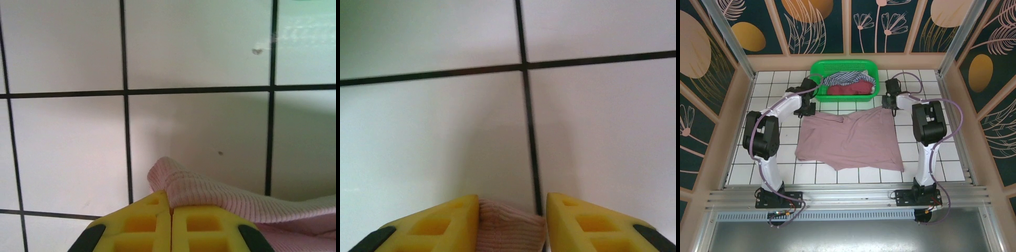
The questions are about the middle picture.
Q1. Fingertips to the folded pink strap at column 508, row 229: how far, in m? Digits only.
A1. 0.010

